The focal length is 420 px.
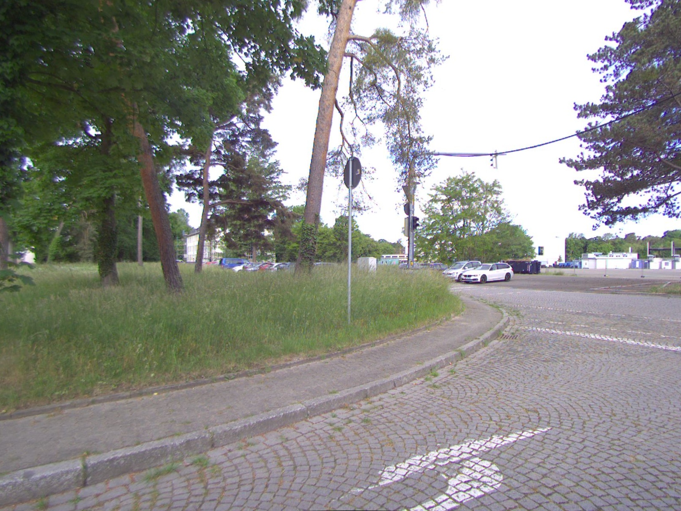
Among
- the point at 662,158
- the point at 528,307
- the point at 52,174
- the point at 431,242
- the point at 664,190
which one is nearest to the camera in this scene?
the point at 528,307

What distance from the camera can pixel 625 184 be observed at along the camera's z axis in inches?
986

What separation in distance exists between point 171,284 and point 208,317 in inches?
263

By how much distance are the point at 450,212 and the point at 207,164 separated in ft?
84.2

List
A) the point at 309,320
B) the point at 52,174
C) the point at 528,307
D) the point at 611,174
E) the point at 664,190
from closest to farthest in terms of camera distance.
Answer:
1. the point at 309,320
2. the point at 528,307
3. the point at 52,174
4. the point at 611,174
5. the point at 664,190

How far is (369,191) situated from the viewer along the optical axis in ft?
53.3

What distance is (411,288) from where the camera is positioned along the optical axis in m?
10.9

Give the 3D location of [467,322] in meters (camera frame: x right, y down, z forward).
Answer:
(3.01, 1.52, 9.78)

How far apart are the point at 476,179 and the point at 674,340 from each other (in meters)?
36.7

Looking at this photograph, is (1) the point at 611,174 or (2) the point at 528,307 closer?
(2) the point at 528,307

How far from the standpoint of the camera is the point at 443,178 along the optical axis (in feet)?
148

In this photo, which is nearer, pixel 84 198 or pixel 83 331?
pixel 83 331

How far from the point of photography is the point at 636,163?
72.9ft

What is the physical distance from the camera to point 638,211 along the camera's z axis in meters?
26.3

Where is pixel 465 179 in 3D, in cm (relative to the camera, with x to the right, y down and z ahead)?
(1314, -764, 4349)

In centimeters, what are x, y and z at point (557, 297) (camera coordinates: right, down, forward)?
(883, 165, 1669)

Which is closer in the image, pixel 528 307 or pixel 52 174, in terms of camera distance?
pixel 528 307

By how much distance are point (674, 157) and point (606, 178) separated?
17.2ft

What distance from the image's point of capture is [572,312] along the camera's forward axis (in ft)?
40.8

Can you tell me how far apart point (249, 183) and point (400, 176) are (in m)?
16.1

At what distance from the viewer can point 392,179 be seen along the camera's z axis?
53.8 feet

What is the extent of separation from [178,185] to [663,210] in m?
35.0

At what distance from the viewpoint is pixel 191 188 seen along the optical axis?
3133 cm
